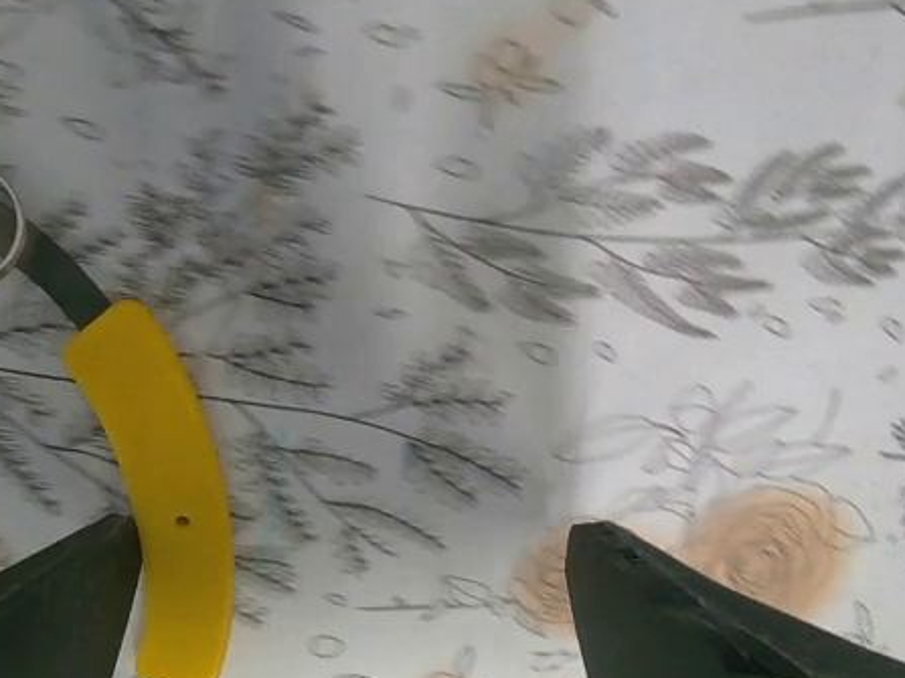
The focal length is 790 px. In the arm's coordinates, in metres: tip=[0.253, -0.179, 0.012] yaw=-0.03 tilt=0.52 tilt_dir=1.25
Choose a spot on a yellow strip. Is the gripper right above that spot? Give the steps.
Yellow strip: at (128, 369)
Spot straight below the gripper: (344, 521)
Gap right in the image ≈ -0.037 m
Gap up in the image ≈ 0.034 m
Image right, in the arm's axes = (cos(yaw), sin(yaw)) = (cos(-0.03), sin(-0.03)) = (1.000, -0.030)
Image up, in the arm's axes = (-sin(yaw), cos(yaw)) = (0.030, 1.000)
Move = gap right · image right + gap up · image up = -0.037 · (1.000, -0.030) + 0.034 · (0.030, 1.000) = (-0.036, 0.035) m
Goal = tip + move = (0.253, -0.179) + (-0.036, 0.035) = (0.217, -0.144) m
Distance to move = √((-0.036)² + 0.035²) = 0.050 m
Lined up (within 0.02 m)? 0.050 ≥ 0.02, so no
